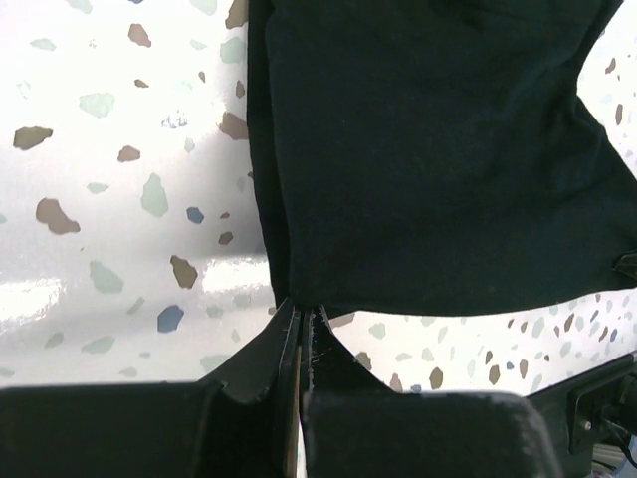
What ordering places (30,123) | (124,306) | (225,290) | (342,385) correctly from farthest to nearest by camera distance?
1. (225,290)
2. (124,306)
3. (30,123)
4. (342,385)

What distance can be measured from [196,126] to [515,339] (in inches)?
12.52

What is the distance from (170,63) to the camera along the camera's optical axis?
0.189 metres

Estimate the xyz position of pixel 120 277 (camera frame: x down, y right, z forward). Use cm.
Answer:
(1.7, -10.2, 19.2)

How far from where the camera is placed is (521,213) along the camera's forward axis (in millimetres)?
266

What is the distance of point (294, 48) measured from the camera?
211 mm

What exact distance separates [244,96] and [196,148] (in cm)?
3.9

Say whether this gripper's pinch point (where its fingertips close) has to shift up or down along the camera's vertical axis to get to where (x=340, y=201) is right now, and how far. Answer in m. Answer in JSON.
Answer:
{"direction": "up", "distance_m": 0.047}

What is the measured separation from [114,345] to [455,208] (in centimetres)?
21.5

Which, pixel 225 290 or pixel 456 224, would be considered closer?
pixel 225 290

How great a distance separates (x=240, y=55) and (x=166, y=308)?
0.139 metres

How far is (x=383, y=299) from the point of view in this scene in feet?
0.733

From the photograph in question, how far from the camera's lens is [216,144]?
20.5 centimetres

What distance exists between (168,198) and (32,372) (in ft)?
0.337

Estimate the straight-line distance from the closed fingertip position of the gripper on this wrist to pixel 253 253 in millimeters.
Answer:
83

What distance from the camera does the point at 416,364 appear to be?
0.296 m

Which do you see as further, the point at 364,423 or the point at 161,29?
the point at 161,29

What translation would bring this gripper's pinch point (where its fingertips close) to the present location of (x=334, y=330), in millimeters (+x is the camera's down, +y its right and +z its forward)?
(34, 15, 108)

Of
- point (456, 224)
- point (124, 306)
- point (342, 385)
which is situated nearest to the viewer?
point (342, 385)

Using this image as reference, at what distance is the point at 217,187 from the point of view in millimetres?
208

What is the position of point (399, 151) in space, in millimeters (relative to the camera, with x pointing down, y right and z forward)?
(-56, 46, 239)

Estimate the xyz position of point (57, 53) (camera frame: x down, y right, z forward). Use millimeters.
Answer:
(-83, -117, 168)

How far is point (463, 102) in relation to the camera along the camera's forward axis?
0.853ft

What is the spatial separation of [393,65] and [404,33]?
0.020 m

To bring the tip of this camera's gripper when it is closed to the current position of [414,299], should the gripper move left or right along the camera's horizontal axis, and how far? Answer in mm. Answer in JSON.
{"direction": "right", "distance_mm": 62}

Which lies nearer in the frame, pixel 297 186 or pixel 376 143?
pixel 297 186

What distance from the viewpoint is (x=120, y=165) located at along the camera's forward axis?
0.185m
